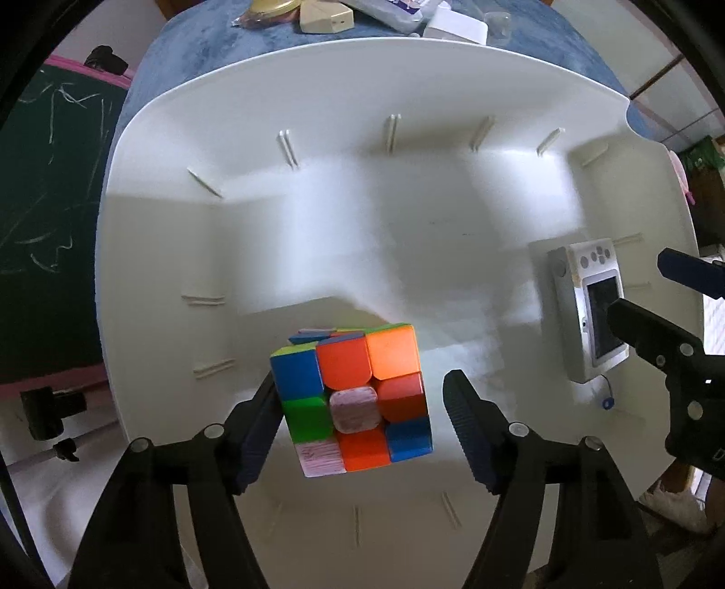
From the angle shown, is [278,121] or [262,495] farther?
[262,495]

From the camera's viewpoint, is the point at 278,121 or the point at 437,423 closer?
the point at 278,121

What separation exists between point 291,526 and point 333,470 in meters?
0.093

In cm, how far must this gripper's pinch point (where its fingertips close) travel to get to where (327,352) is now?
4.1

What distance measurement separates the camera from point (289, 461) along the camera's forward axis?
147 mm

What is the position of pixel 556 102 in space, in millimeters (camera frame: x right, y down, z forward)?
(109, -114, 97)

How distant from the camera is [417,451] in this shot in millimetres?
94

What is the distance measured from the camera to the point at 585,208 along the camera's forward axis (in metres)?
0.155

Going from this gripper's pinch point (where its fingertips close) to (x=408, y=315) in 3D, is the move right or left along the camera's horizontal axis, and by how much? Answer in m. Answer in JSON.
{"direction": "right", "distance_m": 0.025}

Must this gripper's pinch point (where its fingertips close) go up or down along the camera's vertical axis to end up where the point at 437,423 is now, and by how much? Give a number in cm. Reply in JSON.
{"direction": "down", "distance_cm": 3.6}

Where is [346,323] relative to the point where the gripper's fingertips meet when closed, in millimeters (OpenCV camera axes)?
(-9, -24, 19)

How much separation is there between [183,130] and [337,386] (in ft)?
0.432

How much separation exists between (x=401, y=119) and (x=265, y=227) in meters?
0.097

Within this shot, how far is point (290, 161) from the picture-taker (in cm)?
14.4

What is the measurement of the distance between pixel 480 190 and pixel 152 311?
0.188m

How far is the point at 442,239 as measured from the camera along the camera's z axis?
152 mm

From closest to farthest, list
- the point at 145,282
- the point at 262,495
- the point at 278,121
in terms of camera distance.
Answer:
the point at 145,282, the point at 278,121, the point at 262,495

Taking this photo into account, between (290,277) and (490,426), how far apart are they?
12.2 cm

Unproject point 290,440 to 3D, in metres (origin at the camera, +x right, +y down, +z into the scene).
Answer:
(-0.043, 0.081, 0.147)

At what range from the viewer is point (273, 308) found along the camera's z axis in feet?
0.489

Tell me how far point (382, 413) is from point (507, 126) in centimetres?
17.2

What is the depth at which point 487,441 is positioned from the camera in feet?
0.228

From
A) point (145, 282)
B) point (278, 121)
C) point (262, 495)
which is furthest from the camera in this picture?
point (262, 495)

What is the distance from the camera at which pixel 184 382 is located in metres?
0.105

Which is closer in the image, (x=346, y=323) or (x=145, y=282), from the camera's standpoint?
(x=145, y=282)

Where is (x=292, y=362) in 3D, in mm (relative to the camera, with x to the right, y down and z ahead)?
(-25, 21, 95)

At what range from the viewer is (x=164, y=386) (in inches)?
3.55
